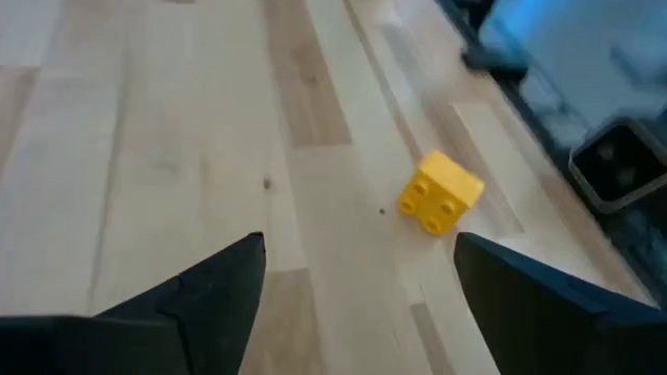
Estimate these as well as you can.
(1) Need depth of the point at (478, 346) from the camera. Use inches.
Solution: That's 6.1 in.
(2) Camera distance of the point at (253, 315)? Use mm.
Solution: Roughly 95 mm.
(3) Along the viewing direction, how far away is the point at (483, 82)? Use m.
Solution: Estimated at 0.288 m.
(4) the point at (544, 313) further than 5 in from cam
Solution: Nope.
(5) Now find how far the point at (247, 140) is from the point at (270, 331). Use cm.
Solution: Just about 10.8 cm.
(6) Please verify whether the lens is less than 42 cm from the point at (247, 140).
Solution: Yep.
